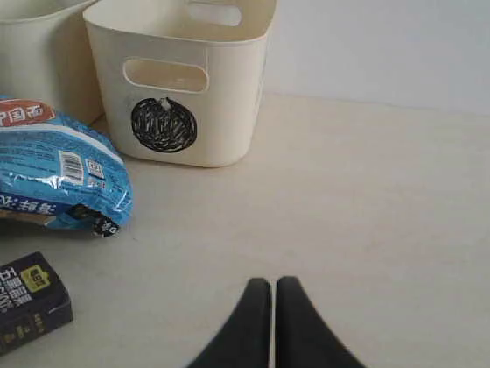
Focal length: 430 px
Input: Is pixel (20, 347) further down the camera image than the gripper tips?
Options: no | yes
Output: yes
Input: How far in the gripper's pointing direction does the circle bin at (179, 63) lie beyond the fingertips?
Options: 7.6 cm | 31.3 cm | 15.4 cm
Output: 31.3 cm
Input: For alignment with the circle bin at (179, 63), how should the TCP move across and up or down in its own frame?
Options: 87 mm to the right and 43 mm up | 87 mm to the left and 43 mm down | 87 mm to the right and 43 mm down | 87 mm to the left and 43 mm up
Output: 87 mm to the left and 43 mm up
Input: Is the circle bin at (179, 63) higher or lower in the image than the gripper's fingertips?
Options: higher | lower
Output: higher
